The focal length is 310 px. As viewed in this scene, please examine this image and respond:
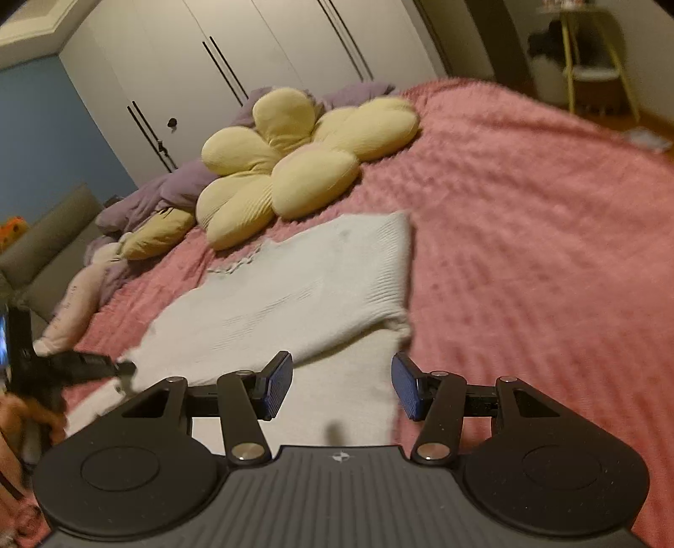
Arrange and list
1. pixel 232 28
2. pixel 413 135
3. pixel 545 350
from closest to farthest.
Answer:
pixel 545 350 → pixel 413 135 → pixel 232 28

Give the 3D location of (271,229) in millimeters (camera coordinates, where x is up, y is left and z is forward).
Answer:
(93, 114, 509)

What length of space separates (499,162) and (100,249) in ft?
4.192

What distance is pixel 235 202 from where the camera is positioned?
1.739ft

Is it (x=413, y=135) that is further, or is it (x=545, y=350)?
(x=413, y=135)

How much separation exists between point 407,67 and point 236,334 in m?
2.056

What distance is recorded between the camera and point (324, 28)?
59.15 inches

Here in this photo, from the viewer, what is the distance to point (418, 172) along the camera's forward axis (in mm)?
376

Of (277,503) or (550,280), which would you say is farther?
(550,280)

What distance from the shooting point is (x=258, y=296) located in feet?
1.144

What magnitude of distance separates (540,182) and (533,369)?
20.5cm

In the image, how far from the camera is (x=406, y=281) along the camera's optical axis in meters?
0.251

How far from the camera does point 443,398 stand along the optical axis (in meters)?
0.080

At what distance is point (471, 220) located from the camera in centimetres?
26.3

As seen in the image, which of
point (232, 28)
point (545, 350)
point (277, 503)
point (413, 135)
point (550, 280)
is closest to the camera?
point (277, 503)

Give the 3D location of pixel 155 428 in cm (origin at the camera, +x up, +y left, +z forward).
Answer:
(-3.3, 4.2, 5.8)

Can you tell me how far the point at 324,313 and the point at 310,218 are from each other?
22.9cm

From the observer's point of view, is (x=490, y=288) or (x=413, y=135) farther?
(x=413, y=135)

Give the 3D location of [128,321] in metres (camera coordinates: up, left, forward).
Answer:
(-0.078, 0.467, 0.577)

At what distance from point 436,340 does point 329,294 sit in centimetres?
11.6

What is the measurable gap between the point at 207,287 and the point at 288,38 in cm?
194.8

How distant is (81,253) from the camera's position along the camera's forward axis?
138.7 centimetres

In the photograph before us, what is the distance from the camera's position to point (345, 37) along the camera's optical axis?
5.054ft
